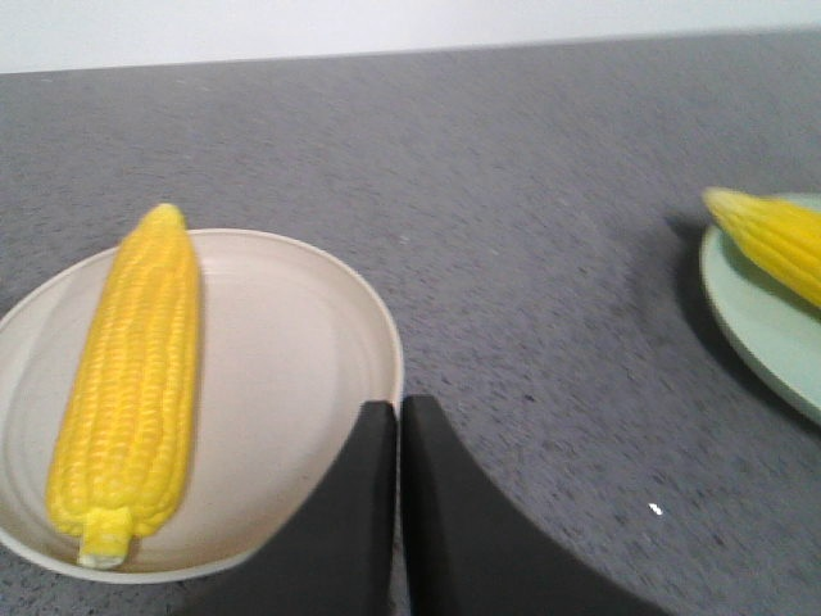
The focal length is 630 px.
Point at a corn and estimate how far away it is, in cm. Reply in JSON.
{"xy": [123, 442], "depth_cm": 23.5}
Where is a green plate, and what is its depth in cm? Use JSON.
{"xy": [771, 326], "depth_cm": 34.6}
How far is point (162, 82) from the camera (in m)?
0.540
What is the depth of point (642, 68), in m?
0.606
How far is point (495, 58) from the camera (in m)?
0.608
